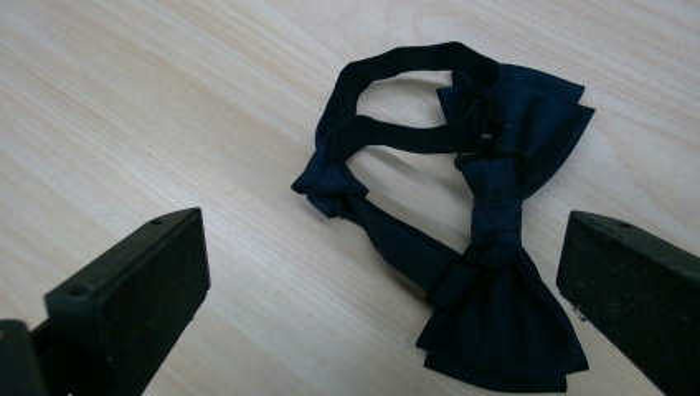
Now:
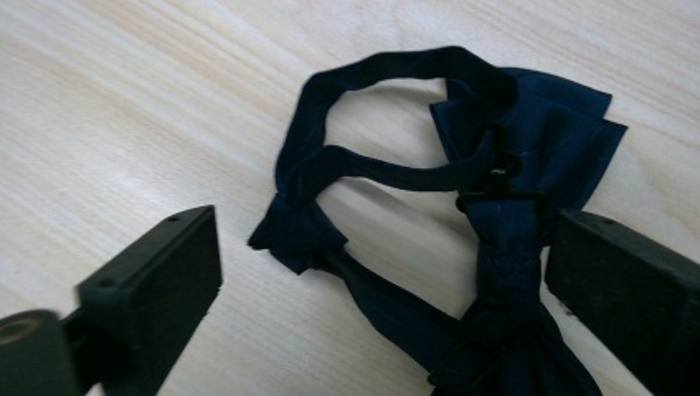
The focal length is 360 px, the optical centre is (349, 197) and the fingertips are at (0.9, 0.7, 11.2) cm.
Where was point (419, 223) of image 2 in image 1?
[427, 185]
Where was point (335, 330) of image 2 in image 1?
[354, 271]
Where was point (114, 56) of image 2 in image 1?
[199, 52]
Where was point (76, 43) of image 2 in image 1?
[172, 42]
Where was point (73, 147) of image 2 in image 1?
[161, 119]
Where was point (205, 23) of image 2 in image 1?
[268, 29]
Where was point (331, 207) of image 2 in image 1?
[356, 169]
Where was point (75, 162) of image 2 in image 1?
[161, 130]
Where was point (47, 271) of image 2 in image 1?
[132, 214]
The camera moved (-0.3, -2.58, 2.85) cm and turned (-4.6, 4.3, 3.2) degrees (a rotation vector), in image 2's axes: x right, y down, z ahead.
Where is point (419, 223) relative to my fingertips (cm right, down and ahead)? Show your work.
Match in image 1: (427, 185)
Lens distortion: small
Corrected for the turn = (427, 185) rotated by (4.6, -4.3, -3.2) degrees = (398, 153)
Shift in y = 153 - 223 = -70 px
Pixels from centre = 153 - 197 = -44 px
Depth = (focal length · move down - pixels from centre · move ahead) / shift = (360 · (-2.58) - (-44) · 2.85) / (-70) = (-928.8 - (-125.4)) / (-70) = -803.4 / (-70) = 11.5 cm
Right of the camera = (x - centre x) · depth / focal length = (419 - 349) · 11.5 / 360 = 2.2 cm
Down from the camera = (y - centre y) · depth / focal length = (223 - 197) · 11.5 / 360 = 0.8 cm
From the fingertips = (right, down, depth) - fingertips = (2.2, 0.8, 11.5) - (0.9, 0.7, 11.2) = (1.3, 0.1, 0.3) cm
Between the fingers? yes
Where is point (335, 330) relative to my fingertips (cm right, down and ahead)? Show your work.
Match in image 1: (354, 271)
Lens distortion: small
Corrected for the turn = (354, 271) rotated by (4.6, -4.3, -3.2) degrees = (330, 242)
Shift in y = 242 - 330 = -88 px
Pixels from centre = 242 - 197 = 45 px
Depth = (focal length · move down - pixels from centre · move ahead) / shift = (360 · (-2.58) - 45 · 2.85) / (-88) = (-928.8 - 128.25) / (-88) = -1057.05 / (-88) = 12.0 cm
Right of the camera = (x - centre x) · depth / focal length = (335 - 349) · 12.0 / 360 = -0.5 cm
Down from the camera = (y - centre y) · depth / focal length = (330 - 197) · 12.0 / 360 = 4.4 cm
From the fingertips = (right, down, depth) - fingertips = (-0.5, 4.4, 12.0) - (0.9, 0.7, 11.2) = (-1.4, 3.7, 0.8) cm
Between the fingers? no
